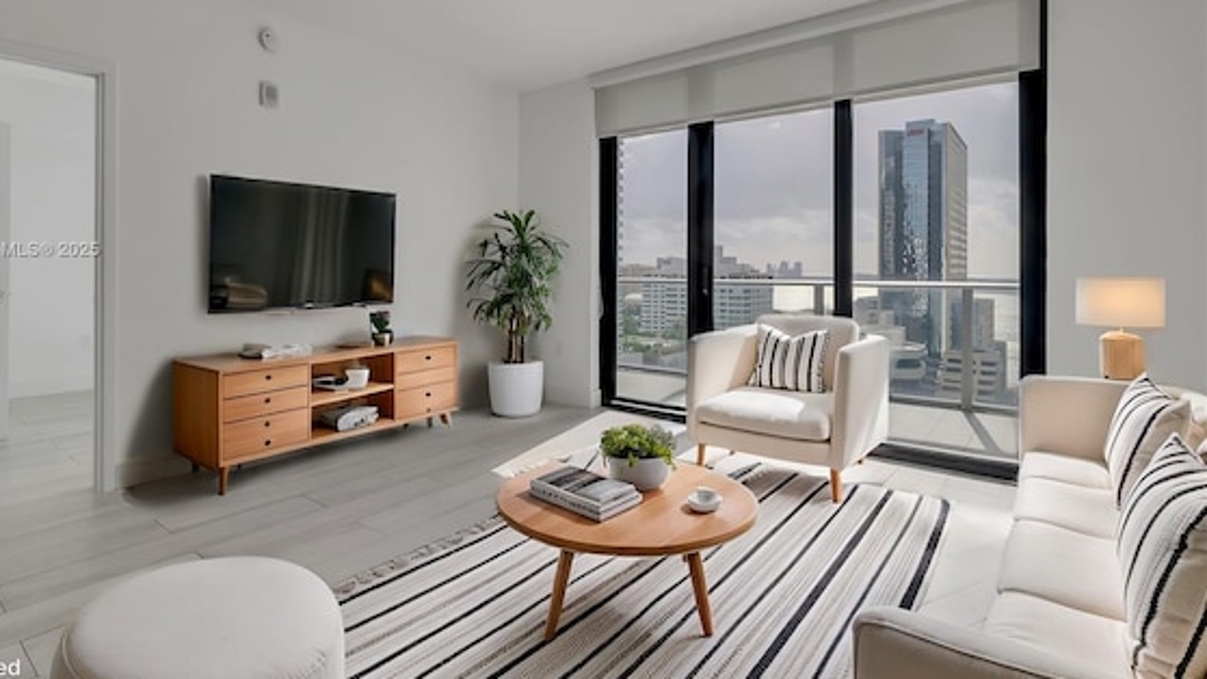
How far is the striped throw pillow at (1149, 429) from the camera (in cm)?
181.9
